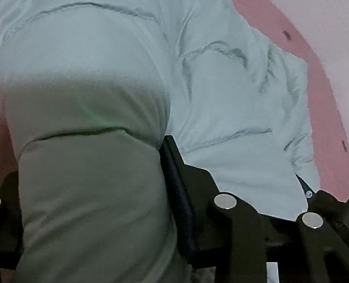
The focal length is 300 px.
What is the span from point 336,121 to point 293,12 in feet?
1.04

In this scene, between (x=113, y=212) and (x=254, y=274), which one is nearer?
(x=254, y=274)

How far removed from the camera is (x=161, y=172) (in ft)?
0.34

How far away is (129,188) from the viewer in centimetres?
9.0

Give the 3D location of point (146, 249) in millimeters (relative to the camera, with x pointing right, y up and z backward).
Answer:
(-7, -33, -87)

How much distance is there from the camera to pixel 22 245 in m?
0.07

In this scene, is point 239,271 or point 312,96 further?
point 312,96

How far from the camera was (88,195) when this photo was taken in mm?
83

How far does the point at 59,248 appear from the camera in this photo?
0.241 feet

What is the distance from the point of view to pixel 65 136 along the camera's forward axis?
0.292 ft

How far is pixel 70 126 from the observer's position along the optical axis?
0.296ft

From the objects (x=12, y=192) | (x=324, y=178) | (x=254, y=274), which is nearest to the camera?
(x=254, y=274)

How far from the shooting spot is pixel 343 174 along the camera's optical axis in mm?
622

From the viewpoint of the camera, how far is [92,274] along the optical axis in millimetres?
76

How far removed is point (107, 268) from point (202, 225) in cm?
2.9

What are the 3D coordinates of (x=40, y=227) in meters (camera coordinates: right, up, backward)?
(-0.035, -0.025, -0.074)

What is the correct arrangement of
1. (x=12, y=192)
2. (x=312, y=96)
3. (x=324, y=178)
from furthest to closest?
(x=312, y=96)
(x=324, y=178)
(x=12, y=192)

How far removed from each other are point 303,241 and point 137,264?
47 mm

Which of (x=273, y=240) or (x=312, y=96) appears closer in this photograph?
(x=273, y=240)

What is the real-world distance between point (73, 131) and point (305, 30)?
0.79m

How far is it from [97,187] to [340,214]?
214 millimetres

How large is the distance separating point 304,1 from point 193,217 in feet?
2.39

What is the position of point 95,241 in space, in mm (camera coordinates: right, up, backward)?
(-20, -29, -79)
